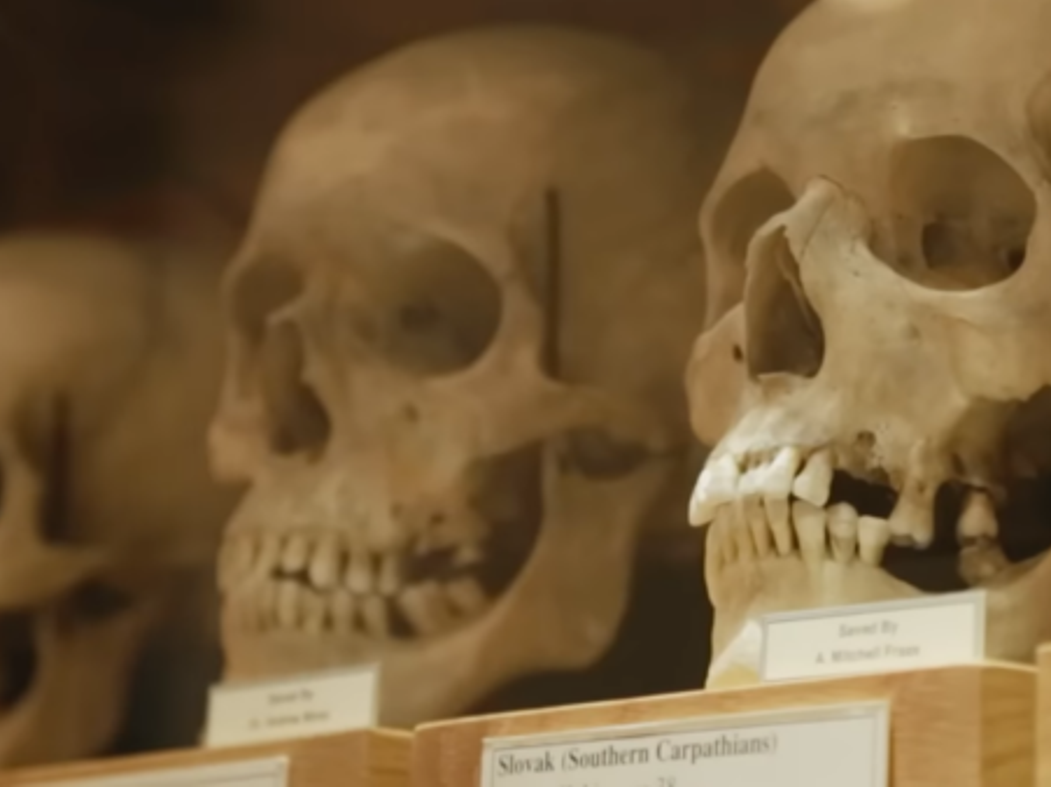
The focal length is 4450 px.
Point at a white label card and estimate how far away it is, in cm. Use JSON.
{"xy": [875, 636], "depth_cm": 97.8}
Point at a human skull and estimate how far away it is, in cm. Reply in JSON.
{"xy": [989, 292], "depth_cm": 101.7}
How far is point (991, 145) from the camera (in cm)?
103.3
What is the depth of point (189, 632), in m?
1.272
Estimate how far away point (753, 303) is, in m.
1.052
